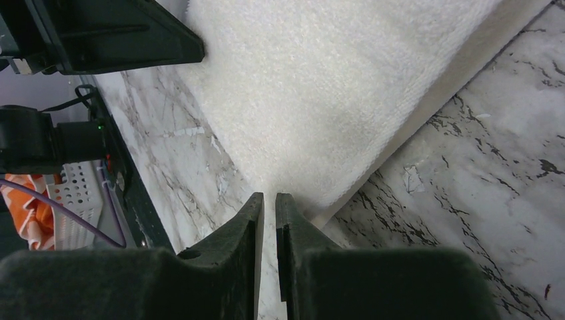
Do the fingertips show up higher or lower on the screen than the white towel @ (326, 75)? Lower
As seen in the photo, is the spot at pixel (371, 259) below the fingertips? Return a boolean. True
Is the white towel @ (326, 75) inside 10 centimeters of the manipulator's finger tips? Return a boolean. True
